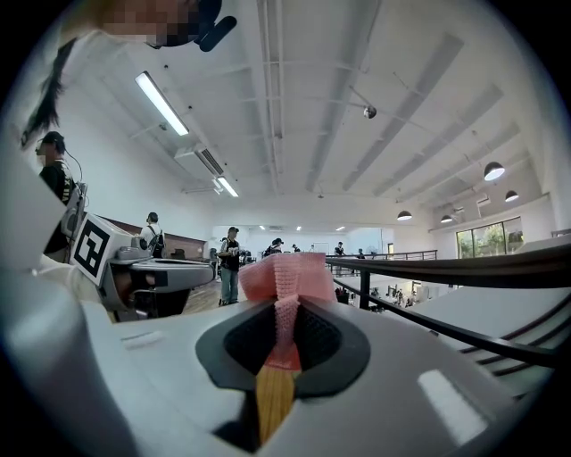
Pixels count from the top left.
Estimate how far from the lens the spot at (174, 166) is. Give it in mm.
3030 mm

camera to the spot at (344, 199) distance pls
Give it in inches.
212.6 in

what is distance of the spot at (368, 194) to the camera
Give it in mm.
5269 mm

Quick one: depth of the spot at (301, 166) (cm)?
398.4 cm

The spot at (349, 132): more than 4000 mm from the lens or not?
No

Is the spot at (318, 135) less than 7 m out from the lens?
Yes

